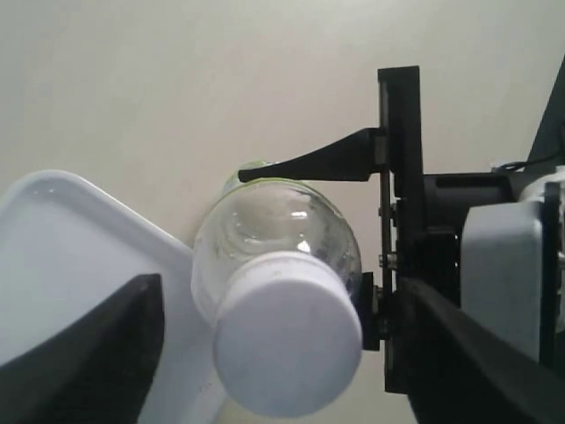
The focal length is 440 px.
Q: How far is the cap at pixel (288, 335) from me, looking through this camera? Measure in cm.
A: 10.6 centimeters
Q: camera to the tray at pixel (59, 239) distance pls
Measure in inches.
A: 11.6 inches
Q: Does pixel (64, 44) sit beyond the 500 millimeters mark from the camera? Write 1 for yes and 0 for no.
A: 0
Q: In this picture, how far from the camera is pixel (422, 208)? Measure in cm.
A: 20.0 centimeters
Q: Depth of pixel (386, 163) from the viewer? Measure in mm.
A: 214 millimeters
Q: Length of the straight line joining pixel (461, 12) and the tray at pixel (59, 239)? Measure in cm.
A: 44.4 centimeters
